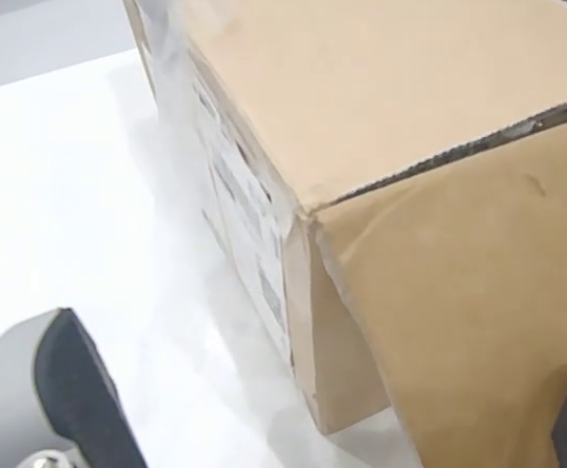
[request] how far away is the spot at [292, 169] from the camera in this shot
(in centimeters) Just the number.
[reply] 13.5
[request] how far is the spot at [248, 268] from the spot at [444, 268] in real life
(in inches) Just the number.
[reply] 5.1
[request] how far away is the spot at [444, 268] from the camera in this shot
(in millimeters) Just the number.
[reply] 126
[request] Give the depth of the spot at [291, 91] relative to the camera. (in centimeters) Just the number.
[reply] 15.5
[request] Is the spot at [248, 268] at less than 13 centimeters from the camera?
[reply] nope
